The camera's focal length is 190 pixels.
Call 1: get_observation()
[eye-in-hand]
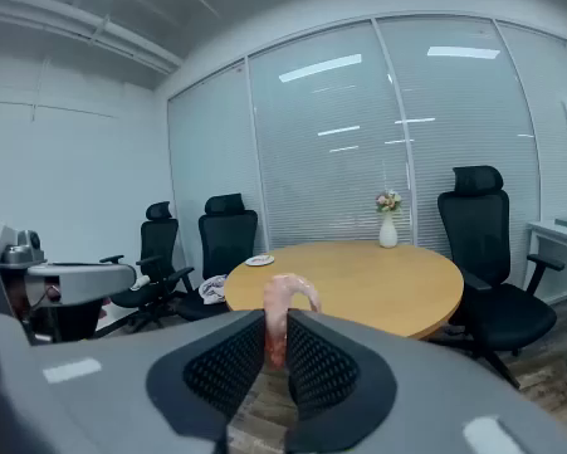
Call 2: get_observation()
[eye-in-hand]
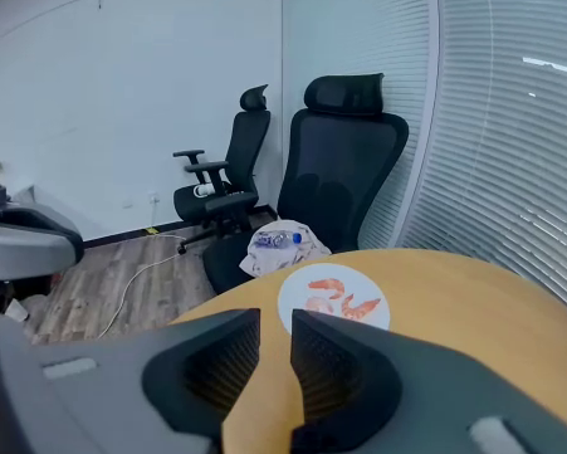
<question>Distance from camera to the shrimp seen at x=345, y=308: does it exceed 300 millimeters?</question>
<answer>no</answer>
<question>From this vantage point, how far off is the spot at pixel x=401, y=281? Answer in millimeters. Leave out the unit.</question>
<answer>294</answer>
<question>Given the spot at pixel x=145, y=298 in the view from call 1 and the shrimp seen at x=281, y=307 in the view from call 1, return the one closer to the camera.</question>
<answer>shrimp seen at x=281, y=307 in the view from call 1</answer>
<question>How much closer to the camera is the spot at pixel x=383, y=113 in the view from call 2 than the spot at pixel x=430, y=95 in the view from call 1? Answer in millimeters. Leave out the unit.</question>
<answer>372</answer>
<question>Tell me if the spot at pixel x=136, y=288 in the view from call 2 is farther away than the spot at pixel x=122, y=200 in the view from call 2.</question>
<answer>no</answer>
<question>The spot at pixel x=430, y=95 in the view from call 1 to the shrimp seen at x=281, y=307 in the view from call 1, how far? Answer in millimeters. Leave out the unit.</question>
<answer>1539</answer>
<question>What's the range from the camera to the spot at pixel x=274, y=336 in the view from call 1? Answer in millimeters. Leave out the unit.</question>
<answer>110</answer>
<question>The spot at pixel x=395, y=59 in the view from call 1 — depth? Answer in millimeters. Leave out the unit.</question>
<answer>916</answer>
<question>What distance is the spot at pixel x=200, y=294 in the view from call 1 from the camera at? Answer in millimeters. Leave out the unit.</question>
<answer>1252</answer>
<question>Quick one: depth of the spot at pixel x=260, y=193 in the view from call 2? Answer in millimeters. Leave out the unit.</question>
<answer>1765</answer>
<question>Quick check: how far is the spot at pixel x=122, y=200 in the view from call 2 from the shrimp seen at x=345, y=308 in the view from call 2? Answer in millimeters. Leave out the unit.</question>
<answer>1831</answer>
